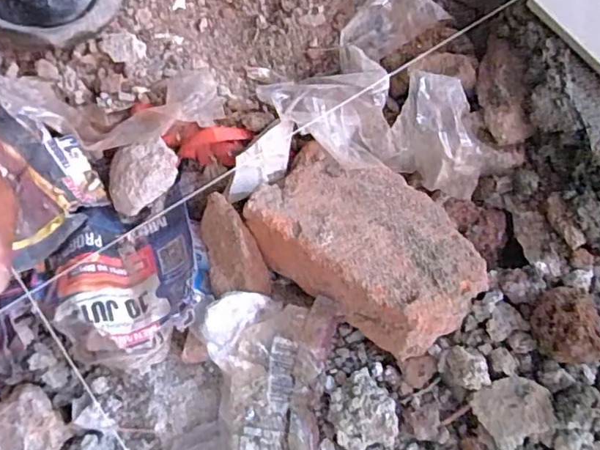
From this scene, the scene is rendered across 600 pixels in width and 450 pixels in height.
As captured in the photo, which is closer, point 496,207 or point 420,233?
point 420,233

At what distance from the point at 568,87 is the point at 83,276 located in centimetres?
28.6

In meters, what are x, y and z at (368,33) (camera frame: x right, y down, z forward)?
(0.047, -0.129, 0.368)

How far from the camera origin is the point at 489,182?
0.333m

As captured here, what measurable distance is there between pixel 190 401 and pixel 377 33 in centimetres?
26.0

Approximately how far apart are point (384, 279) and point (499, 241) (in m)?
0.091

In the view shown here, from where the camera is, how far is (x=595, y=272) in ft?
0.970

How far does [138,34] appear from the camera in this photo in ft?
1.212

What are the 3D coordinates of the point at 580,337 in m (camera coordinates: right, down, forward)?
(0.139, 0.056, 0.268)

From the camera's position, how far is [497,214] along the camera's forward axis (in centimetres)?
33.0

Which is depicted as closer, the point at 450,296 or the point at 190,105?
the point at 450,296

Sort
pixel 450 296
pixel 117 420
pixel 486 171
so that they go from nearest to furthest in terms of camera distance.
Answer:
pixel 450 296
pixel 117 420
pixel 486 171

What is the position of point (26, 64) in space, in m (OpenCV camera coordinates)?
(-0.178, -0.105, 0.362)

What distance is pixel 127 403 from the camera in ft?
0.998

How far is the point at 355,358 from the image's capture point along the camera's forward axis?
31.5cm

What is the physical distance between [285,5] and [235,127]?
114 millimetres

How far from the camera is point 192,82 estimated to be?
13.08 inches

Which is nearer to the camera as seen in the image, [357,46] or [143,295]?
[143,295]

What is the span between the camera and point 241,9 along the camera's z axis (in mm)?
393

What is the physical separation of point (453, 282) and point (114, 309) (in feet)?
0.581

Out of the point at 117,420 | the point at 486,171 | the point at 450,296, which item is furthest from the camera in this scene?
the point at 486,171

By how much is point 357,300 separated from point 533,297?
99mm

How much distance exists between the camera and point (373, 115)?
1.113 feet
